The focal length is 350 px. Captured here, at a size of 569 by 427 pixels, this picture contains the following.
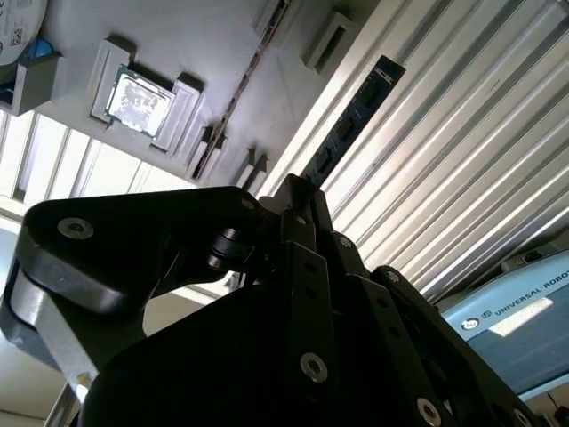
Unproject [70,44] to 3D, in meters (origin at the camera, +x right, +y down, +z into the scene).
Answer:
(-0.135, -0.107, 0.221)

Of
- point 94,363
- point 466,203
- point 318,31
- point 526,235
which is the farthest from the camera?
point 526,235

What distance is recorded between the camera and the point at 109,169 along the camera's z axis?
27.7 cm

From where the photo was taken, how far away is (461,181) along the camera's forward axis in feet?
0.966

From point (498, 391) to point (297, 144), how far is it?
0.213 metres

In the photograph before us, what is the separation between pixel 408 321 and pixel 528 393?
0.458 m

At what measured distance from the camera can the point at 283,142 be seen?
265 millimetres

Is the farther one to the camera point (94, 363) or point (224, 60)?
point (224, 60)

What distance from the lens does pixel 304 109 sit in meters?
0.252

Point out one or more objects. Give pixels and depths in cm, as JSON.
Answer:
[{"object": "ram", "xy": [352, 121], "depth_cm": 13.6}]

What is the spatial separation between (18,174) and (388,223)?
12.20 inches

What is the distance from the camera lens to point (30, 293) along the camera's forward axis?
0.070 meters

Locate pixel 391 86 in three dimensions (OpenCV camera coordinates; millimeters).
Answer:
(38, -45, 124)

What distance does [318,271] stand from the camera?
9.2 cm

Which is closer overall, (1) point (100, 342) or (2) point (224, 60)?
(1) point (100, 342)

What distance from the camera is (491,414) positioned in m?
0.075

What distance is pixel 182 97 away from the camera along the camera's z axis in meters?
0.234

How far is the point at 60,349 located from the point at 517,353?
0.455 m
